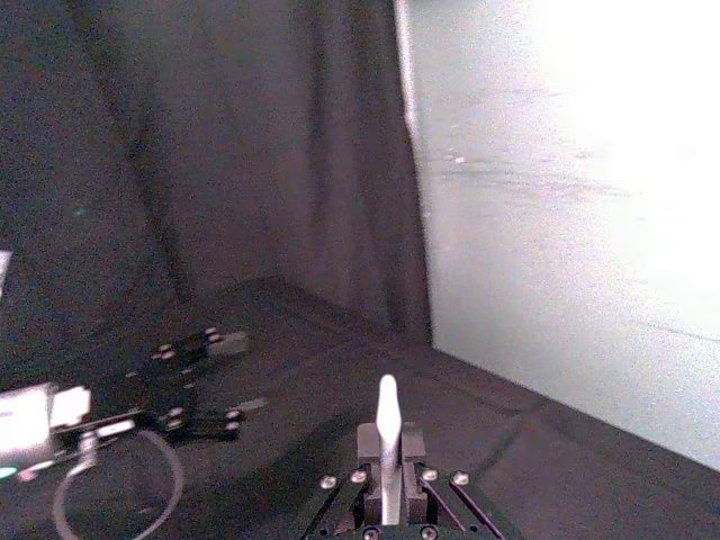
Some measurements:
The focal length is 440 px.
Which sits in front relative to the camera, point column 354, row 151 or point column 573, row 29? point column 573, row 29
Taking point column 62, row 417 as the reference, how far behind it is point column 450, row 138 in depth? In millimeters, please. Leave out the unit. 487
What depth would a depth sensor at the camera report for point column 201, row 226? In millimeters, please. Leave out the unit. 819
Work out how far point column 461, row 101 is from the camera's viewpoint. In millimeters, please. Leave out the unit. 773
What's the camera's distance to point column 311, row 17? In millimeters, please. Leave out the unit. 766
